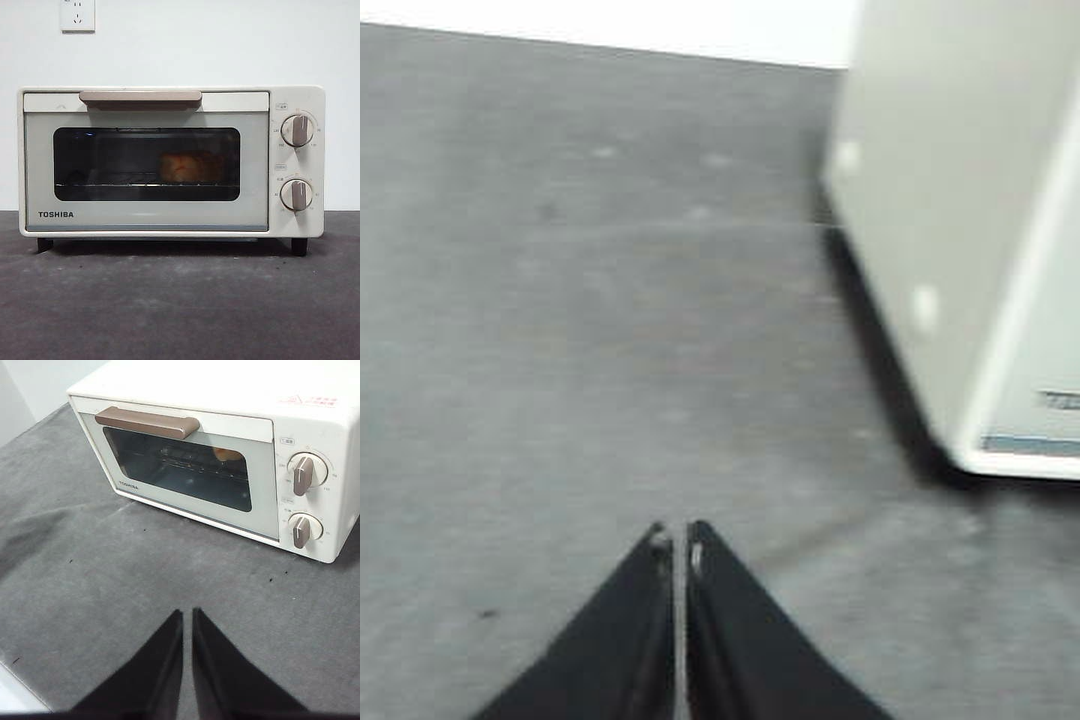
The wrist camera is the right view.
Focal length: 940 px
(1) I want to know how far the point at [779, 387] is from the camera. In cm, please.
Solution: Around 35.7 cm.
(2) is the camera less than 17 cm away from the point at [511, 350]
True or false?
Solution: False
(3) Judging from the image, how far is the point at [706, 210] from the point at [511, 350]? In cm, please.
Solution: roughly 16.1 cm
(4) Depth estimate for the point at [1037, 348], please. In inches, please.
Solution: Somewhere near 10.6 in.
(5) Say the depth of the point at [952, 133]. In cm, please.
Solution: Estimated at 29.5 cm.
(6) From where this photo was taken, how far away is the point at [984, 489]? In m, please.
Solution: Roughly 0.325 m.
